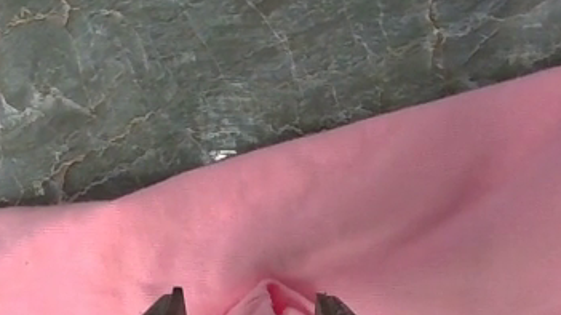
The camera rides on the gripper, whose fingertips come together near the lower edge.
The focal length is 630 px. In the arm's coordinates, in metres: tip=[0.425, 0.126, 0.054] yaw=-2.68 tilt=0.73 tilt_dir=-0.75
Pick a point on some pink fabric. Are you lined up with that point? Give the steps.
Pink fabric: at (553, 235)
Where the gripper would land if lowered straight down: (272, 286)
Offset right in the image ~ 0.067 m
Offset up in the image ~ 0.018 m
Image right, in the arm's axes = (cos(yaw), sin(yaw)) = (cos(-2.68), sin(-2.68)) = (-0.895, -0.445)
Image up, in the arm's axes = (-sin(yaw), cos(yaw)) = (0.445, -0.895)
Move = offset right * image right + offset up * image up = 0.067 * (-0.895, -0.445) + 0.018 * (0.445, -0.895) = (-0.052, -0.046) m
New position = tip + move = (0.425, 0.126) + (-0.052, -0.046) = (0.373, 0.080) m
Distance to move = sqrt((-0.052)**2 + (-0.046)**2) = 0.069 m
Lined up (within 0.02 m)? 0.069 >= 0.02, so no
